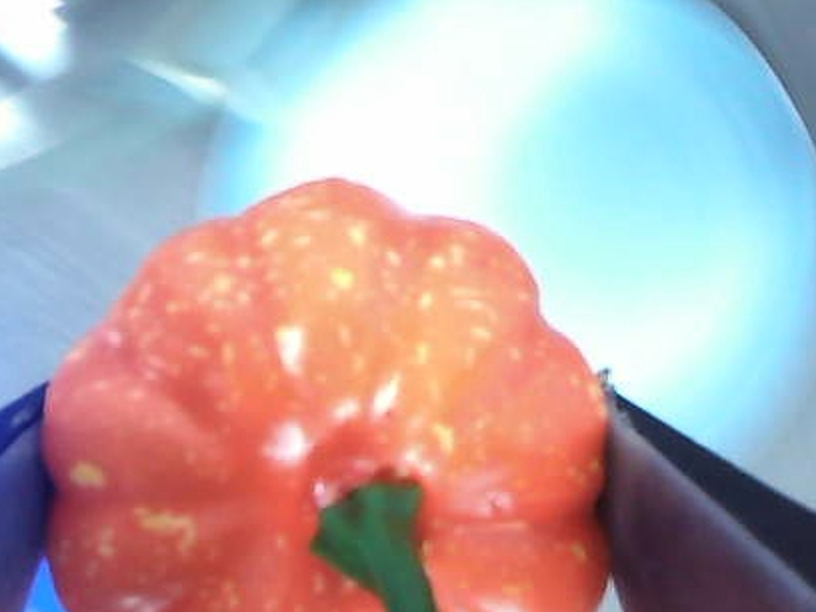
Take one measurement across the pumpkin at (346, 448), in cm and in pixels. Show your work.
Real span ≈ 6.9 cm
Edge pixels: (45, 448), (603, 448)
Span in pixels = 603 - 45 = 558 px
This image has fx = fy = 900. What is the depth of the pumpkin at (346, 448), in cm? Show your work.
Distance = focal length · real span / span in pixels = 900 · 6.9 / 558 = 11.1 cm
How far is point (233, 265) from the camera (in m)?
0.112
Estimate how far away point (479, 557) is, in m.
0.107
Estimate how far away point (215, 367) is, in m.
0.104
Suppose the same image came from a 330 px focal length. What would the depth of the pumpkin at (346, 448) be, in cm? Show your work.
Distance = focal length · real span / span in pixels = 330 · 6.9 / 558 = 4.1 cm
